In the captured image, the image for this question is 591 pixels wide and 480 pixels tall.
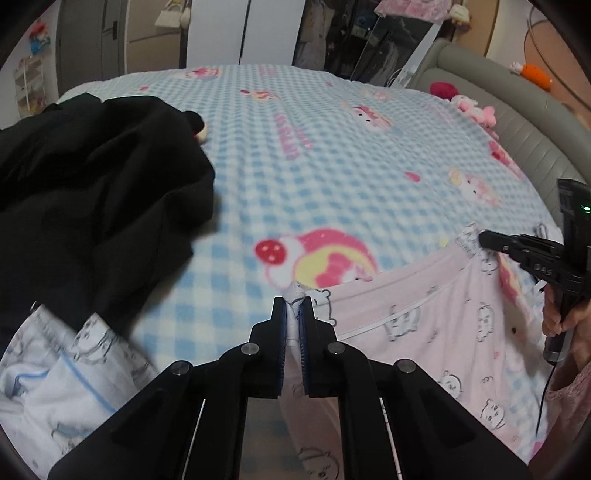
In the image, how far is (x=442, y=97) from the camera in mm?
669

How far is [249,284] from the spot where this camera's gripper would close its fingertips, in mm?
60

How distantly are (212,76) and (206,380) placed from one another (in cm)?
88.6

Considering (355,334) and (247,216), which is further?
(247,216)

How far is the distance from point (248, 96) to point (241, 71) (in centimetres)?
34.3

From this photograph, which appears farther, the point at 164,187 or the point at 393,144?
the point at 393,144

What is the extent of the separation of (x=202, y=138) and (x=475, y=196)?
580mm

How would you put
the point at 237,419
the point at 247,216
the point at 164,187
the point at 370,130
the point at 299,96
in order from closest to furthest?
the point at 237,419 < the point at 164,187 < the point at 247,216 < the point at 370,130 < the point at 299,96

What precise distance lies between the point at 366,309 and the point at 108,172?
0.738 ft

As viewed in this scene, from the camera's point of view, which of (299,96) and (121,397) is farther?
(299,96)

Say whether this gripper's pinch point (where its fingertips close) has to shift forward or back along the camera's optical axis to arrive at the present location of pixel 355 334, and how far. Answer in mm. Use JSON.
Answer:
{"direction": "forward", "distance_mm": 26}

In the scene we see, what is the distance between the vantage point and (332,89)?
0.654m

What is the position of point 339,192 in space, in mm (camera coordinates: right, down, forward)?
(66, -69, 288)

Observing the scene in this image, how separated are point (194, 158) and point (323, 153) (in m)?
0.237

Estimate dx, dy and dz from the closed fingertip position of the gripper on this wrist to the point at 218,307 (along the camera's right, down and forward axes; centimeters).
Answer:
(-5.2, 1.0, 2.9)

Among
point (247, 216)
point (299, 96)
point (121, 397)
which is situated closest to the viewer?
point (121, 397)

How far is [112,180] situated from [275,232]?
157 millimetres

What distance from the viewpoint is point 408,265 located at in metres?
0.214

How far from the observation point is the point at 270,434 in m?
0.109

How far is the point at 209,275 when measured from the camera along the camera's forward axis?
0.172 m

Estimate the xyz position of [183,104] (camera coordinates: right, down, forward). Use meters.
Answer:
(-0.248, -0.333, 0.421)

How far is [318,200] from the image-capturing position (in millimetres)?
270

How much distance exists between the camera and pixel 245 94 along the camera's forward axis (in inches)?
20.32

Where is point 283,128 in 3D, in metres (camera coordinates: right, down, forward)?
(-0.011, -0.223, 0.394)

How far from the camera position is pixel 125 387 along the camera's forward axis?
0.081 m

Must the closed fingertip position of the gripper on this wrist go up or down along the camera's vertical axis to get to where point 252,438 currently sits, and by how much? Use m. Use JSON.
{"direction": "down", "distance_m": 0.087}

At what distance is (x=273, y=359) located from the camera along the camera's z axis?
72 mm
